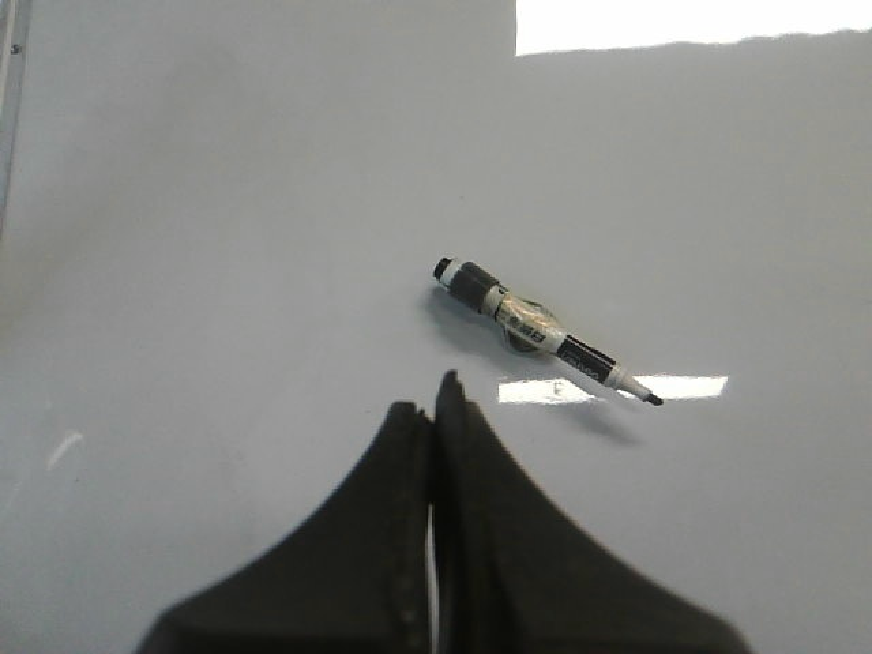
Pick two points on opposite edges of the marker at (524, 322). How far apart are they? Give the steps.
True size ≈ 13.6 cm
Endpoints: (436, 266), (652, 403)
Size in the image = √((652 - 436)² + (403 - 266)²) = 256 px
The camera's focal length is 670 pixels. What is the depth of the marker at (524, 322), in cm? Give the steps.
Depth = focal length × true size / size in the image = 670 × 13.6 / 256 = 35.6 cm
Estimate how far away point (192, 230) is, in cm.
40.0
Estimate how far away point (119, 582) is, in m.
0.357
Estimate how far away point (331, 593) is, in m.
0.061
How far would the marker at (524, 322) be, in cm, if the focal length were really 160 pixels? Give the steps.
Depth = focal length × true size / size in the image = 160 × 13.6 / 256 = 8.5 cm
